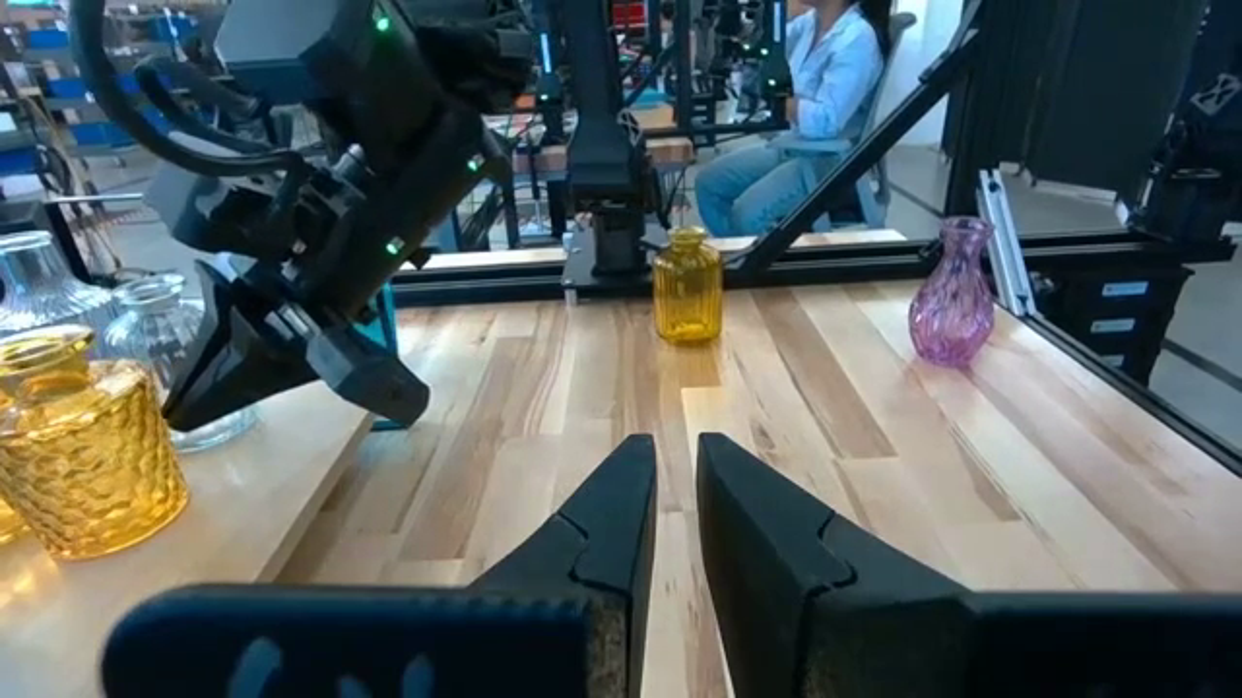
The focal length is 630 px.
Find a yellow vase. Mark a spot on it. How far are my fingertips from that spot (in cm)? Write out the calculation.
Where the fingertips would meet: pixel (683, 464), depth ≈ 11.0 cm
Yellow vase: pixel (92, 483), depth ≈ 28.6 cm
Forward = object depth - fingertip depth = 28.6 - 11.0 = 17.6 cm
Right of the fingertips ≈ -25.5 cm
Down from the fingertips ≈ 4.1 cm
Total distance = √(forward² + right² + down²) = √(17.6² + (-25.5)² + 4.1²) = 31.3 cm
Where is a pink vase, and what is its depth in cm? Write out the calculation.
Position in the image: (951, 309)
Edge pixels: (950, 220), (950, 365)
Span in pixels = 365 - 220 = 145 px
Physical span ≈ 11.3 cm
Distance from the camera = focal length × physical span / span in pixels = 630 × 11.3 / 145 = 49.1 cm
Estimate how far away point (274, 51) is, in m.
0.24
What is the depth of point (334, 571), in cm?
34.1
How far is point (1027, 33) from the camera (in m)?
0.55
